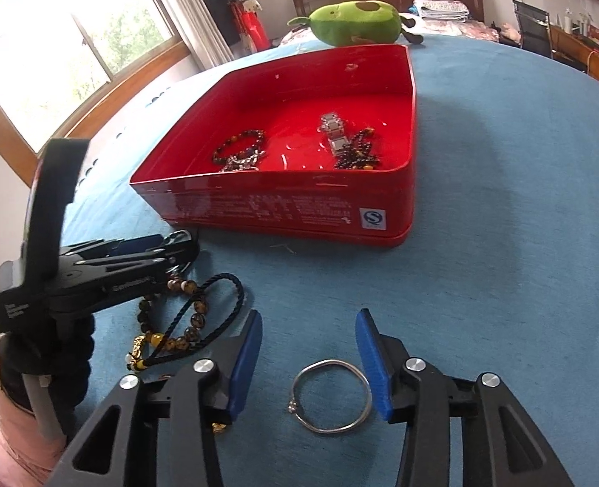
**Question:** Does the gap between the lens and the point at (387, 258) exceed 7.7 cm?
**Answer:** Yes

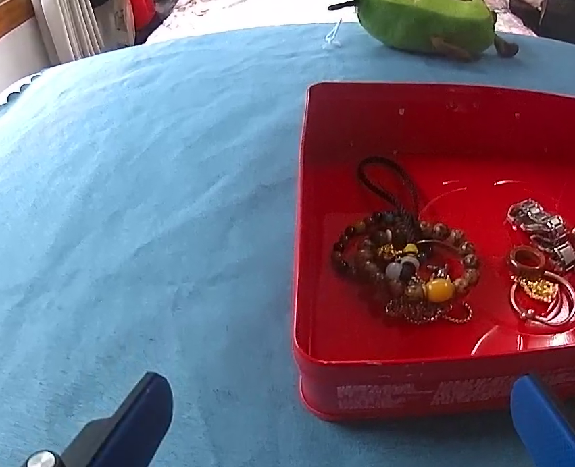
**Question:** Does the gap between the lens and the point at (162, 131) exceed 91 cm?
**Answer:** No

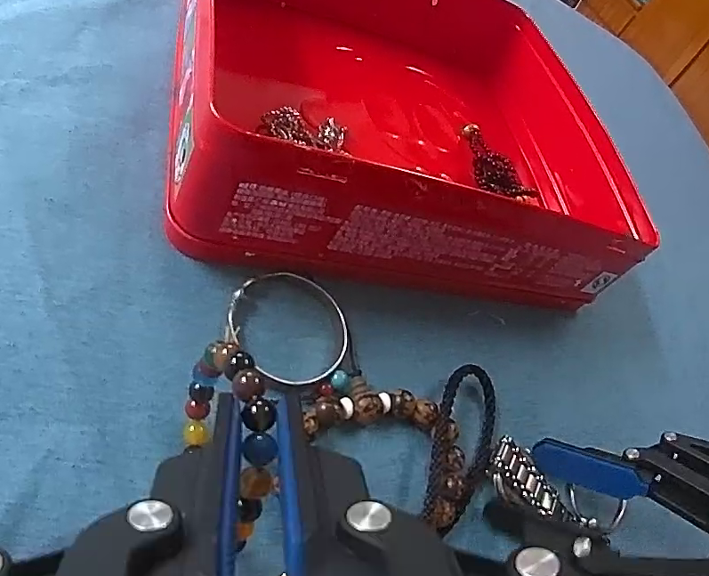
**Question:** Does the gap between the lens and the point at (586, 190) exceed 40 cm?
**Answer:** No

